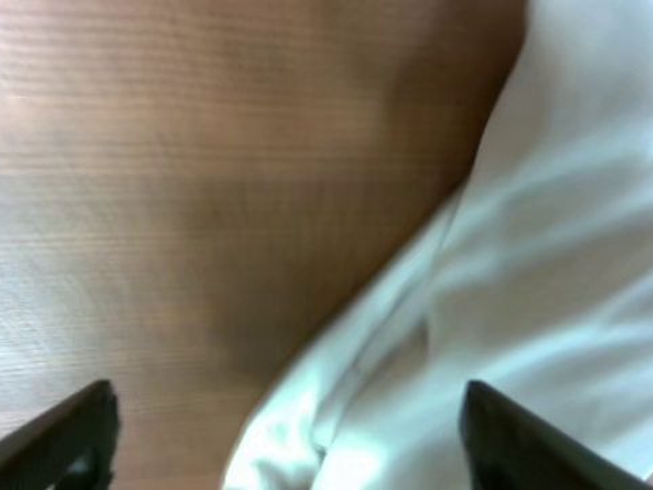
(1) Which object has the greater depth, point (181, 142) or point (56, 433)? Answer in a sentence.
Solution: Point (181, 142) lies farther out.
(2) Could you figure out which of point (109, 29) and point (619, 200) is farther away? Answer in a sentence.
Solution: It's point (619, 200).
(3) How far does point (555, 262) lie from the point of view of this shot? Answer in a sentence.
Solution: It's about 16.1 cm away.
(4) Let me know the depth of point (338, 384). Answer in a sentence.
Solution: Point (338, 384) sits about 15.8 cm away.
